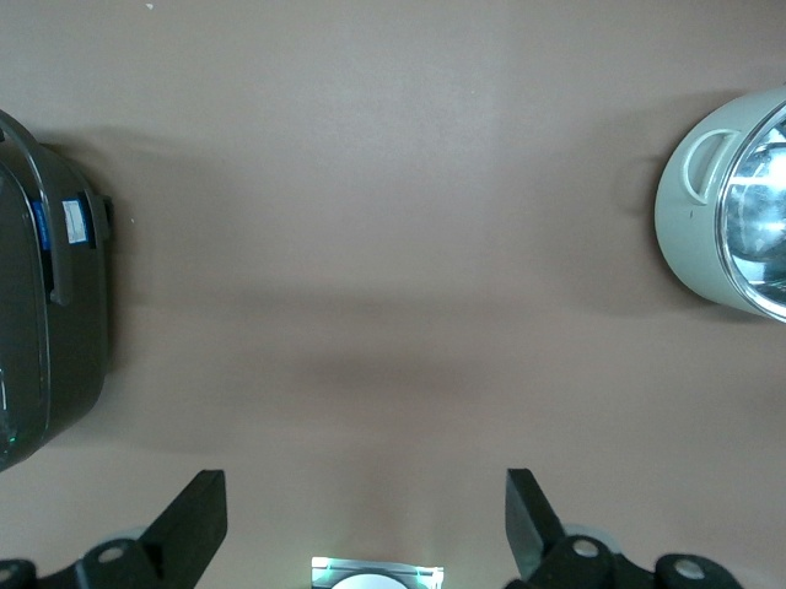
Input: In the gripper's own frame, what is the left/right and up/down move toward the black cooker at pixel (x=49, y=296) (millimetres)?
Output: 329 mm left, then 40 mm up.
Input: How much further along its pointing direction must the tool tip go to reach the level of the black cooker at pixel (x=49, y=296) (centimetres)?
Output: 30.0 cm.
